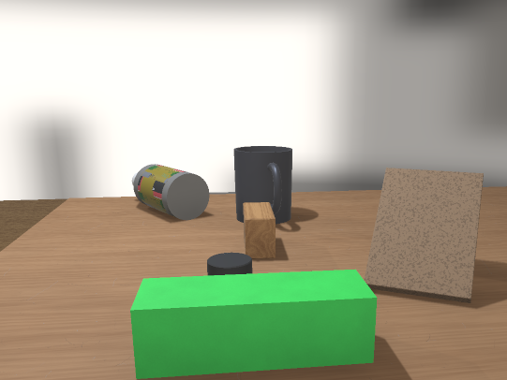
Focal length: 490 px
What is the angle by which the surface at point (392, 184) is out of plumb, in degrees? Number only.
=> 42
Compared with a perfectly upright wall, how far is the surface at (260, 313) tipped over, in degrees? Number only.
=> 0
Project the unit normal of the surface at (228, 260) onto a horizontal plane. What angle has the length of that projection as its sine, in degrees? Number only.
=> 0
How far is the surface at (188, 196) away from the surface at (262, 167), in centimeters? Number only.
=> 11.4
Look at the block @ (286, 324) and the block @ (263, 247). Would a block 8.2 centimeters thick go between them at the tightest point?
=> yes
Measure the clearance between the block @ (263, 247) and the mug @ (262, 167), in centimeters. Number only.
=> 2.5
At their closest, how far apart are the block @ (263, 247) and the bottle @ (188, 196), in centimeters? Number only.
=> 12.0
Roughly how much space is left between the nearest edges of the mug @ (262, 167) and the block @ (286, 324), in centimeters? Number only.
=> 26.1
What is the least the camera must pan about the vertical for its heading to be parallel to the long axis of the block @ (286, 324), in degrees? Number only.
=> 86
